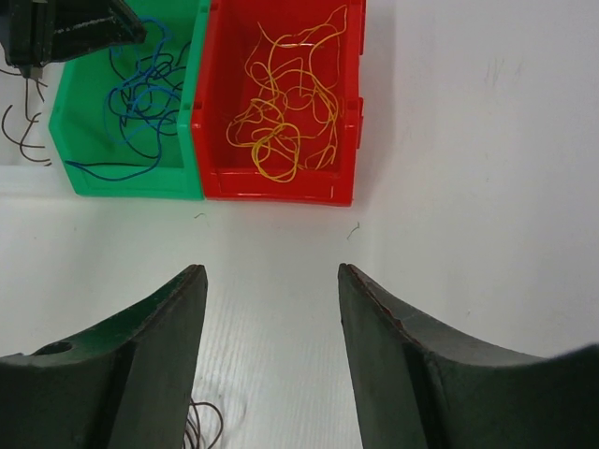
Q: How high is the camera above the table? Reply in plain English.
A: The lens's height over the table is 33.0cm.
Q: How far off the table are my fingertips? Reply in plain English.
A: The tool tip's height over the table is 18.4cm.
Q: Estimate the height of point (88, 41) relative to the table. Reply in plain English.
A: Point (88, 41) is 12.7cm above the table.
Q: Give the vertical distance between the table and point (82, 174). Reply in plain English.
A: Relative to the table, the height of point (82, 174) is 4.5cm.
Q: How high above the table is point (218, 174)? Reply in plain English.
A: Relative to the table, the height of point (218, 174) is 4.7cm.
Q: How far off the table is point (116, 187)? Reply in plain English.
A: Measured up from the table, point (116, 187) is at 3.5cm.
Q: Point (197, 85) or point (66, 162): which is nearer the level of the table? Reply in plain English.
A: The one that's lower is point (66, 162).
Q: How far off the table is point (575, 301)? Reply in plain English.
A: Point (575, 301) is 0.0cm above the table.
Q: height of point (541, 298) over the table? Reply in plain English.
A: Measured up from the table, point (541, 298) is at 0.0cm.
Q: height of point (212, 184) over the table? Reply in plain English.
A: Measured up from the table, point (212, 184) is at 4.1cm.
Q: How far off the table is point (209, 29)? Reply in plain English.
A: Measured up from the table, point (209, 29) is at 7.8cm.
